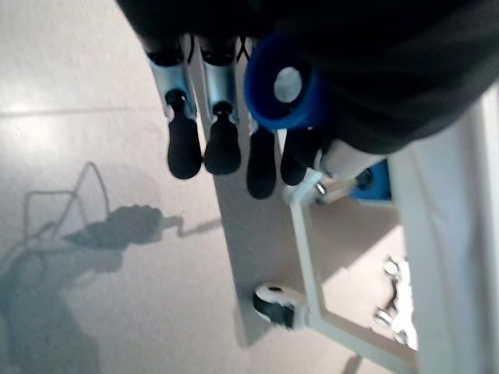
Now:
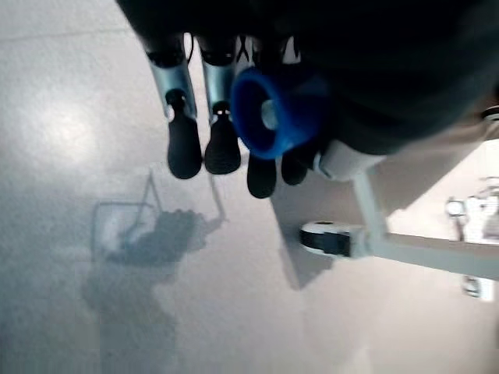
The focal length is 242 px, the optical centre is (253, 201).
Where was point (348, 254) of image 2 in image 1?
[291, 325]
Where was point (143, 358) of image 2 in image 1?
out of view
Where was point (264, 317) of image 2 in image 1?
out of view
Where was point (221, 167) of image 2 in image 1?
on the gripper
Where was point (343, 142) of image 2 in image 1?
on the gripper
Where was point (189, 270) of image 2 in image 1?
[146, 334]
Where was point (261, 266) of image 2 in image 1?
[215, 327]
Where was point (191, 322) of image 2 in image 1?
out of view
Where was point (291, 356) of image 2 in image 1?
out of view
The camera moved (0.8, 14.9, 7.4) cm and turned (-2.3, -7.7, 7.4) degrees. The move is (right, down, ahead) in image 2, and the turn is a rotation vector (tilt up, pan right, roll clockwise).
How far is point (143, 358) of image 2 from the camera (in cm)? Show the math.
Same point in image 1: out of view, so can't triangulate
Depth by eye ≈ 44.0 cm
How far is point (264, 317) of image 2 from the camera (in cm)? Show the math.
Same point in image 1: out of view, so can't triangulate
Depth by eye ≈ 55.0 cm
